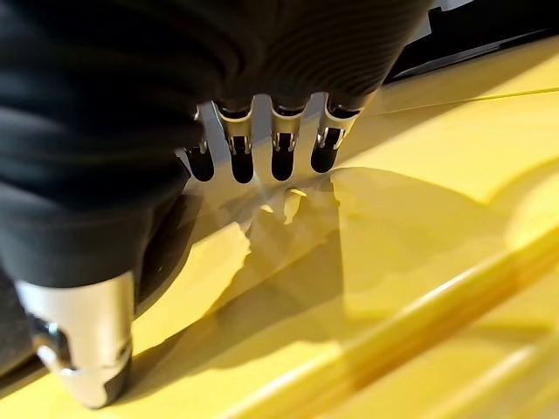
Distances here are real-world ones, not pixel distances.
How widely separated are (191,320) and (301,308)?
0.04m

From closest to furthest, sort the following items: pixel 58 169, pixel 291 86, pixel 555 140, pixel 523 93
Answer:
pixel 58 169 → pixel 291 86 → pixel 555 140 → pixel 523 93

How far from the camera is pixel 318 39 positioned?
0.06 meters

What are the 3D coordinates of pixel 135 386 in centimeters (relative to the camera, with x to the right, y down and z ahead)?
(-4.1, 5.1, 8.7)

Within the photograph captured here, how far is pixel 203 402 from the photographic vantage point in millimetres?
73

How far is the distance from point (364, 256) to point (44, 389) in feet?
0.42

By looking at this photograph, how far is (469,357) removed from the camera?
0.06 metres

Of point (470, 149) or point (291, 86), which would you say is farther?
point (470, 149)

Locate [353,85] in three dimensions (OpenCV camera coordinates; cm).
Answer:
(2.5, -4.0, 8.0)

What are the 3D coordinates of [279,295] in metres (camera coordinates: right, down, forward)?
(0.004, 0.025, 0.095)

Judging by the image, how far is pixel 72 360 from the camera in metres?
0.07

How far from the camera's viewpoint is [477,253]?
76mm

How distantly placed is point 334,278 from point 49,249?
7.6cm

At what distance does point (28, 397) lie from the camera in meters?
0.10

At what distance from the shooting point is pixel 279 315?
3.45 inches

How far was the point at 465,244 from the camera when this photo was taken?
8.1 centimetres

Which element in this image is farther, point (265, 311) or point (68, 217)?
point (265, 311)

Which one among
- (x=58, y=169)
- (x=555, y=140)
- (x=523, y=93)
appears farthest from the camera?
(x=523, y=93)

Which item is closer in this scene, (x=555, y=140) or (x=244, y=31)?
(x=244, y=31)

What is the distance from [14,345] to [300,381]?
13.1 cm

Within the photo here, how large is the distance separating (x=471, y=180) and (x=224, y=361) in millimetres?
111

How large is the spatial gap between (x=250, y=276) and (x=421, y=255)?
6.2cm

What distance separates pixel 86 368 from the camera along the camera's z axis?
0.07m
